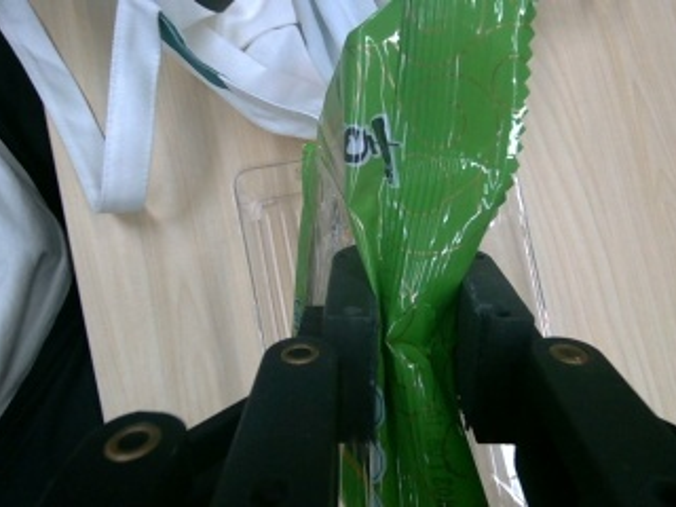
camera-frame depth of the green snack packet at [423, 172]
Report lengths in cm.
8cm
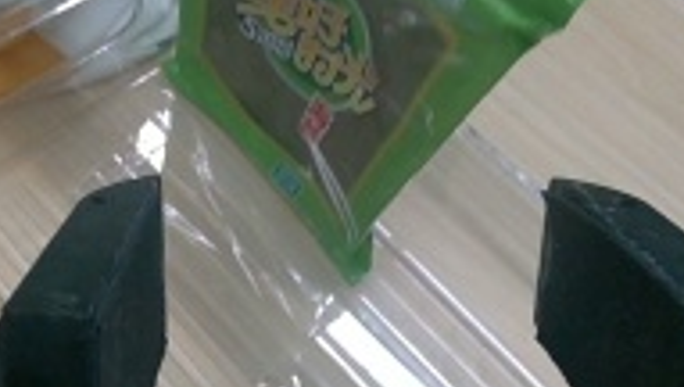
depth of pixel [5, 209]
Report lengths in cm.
27cm
